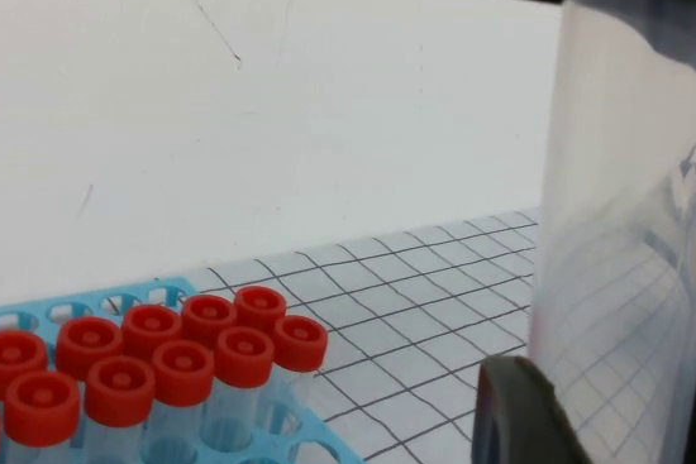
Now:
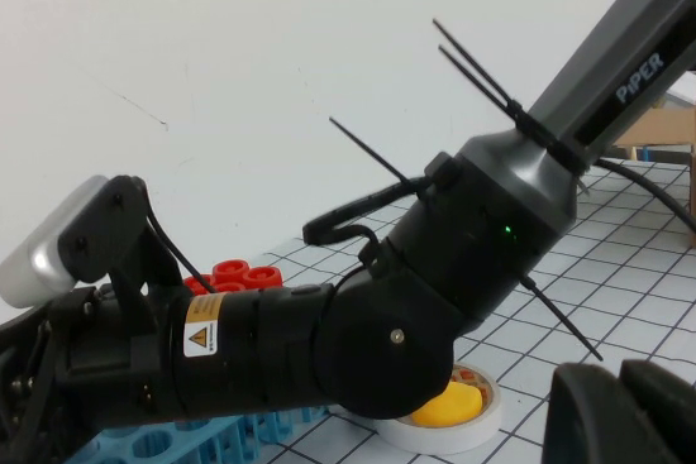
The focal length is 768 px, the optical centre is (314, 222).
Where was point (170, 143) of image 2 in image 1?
[237, 92]
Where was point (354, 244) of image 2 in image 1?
[406, 283]
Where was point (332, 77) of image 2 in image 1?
[452, 78]
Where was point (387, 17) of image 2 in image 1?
[542, 28]
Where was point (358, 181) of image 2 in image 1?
[433, 205]
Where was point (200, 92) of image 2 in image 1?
[296, 43]
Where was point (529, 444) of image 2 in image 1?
out of view
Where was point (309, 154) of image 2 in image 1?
[391, 158]
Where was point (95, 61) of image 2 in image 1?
out of view
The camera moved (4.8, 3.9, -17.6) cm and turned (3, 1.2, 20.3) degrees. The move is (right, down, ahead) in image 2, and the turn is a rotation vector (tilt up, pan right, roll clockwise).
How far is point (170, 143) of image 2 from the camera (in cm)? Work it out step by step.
In image 1: (237, 92)
Lens distortion: small
With the camera's turn undone = (237, 92) rotated by (-3, -1.2, -20.3) degrees = (188, 169)
Disparity in y = 169 - 143 = 26 px
Pixels from centre = 169 - 222 = -53 px
Depth = (focal length * move down - pixels from centre * move ahead) / disparity = (768 * 3.9 - (-53) * (-17.6)) / 26 = (2995.2 - 932.8) / 26 = 2062.4 / 26 = 79.3 cm
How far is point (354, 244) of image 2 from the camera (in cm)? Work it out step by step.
In image 1: (406, 283)
Lens distortion: small
With the camera's turn undone = (406, 283) rotated by (-3, -1.2, -20.3) degrees = (413, 290)
Disparity in x = 413 - 354 = 59 px
Pixels from centre = 413 - 314 = 99 px
Depth = (focal length * move right - pixels from centre * move ahead) / disparity = (768 * 4.8 - 99 * (-17.6)) / 59 = (3686.4 - (-1742.4)) / 59 = 5428.8 / 59 = 92.0 cm
